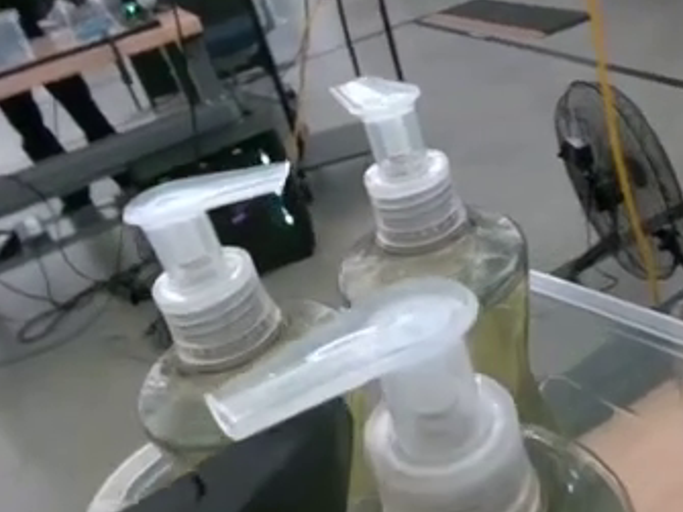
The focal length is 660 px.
[request] What distance separates the spot at x=555, y=302 from the spot at x=266, y=304 (m)?
[reply] Estimated: 0.132 m.
[request] I'm trying to tell which is farther from the camera, the spot at x=555, y=302 or the spot at x=266, y=304.
[reply] I'd go with the spot at x=555, y=302.
[request] How far away from the viewer does the spot at x=541, y=510 sit (m)?
[reply] The camera is 0.108 m from the spot at x=541, y=510.
[request] Can you measure the spot at x=563, y=506 to the spot at x=541, y=510 (m)?
[reply] ~0.006 m
[request] Estimate how far from the lens the spot at x=29, y=119 is. Give it in m.
[reply] I'd say 2.431 m.
[request] Report the depth value at the spot at x=115, y=462. Give it in m.
[reply] It's about 1.793 m away.
[request] the camera and the spot at x=563, y=506 less than 0.2 m apart?
[reply] Yes.
